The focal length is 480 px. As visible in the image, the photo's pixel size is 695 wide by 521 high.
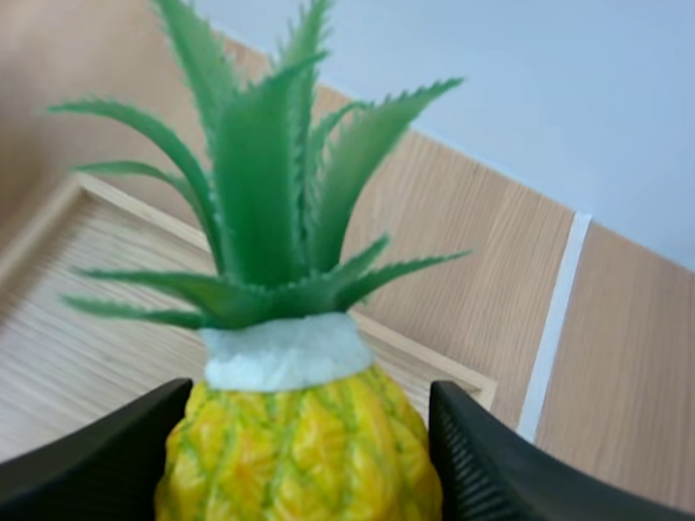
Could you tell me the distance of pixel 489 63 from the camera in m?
0.273

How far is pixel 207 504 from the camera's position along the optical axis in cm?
7.9

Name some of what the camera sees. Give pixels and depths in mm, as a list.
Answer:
- tray (42, 328): 249 mm
- pineapple (300, 465): 77 mm

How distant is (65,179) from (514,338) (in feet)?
0.948

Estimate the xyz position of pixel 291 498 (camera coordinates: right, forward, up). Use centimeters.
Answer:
(-0.9, 7.5, -3.7)

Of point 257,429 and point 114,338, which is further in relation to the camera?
point 114,338

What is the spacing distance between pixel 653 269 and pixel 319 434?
1.135ft

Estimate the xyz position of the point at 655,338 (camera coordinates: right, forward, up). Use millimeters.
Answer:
(213, 319, -53)

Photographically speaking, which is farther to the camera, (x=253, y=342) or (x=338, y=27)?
(x=338, y=27)

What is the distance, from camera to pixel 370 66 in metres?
0.314

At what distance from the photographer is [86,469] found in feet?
0.253

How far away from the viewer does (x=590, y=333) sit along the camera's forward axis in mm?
312

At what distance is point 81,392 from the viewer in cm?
24.1

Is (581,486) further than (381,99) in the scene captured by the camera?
No

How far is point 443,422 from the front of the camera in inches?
4.00

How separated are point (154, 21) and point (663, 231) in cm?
38.2

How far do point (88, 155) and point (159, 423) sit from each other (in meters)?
0.247

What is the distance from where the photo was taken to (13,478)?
70mm
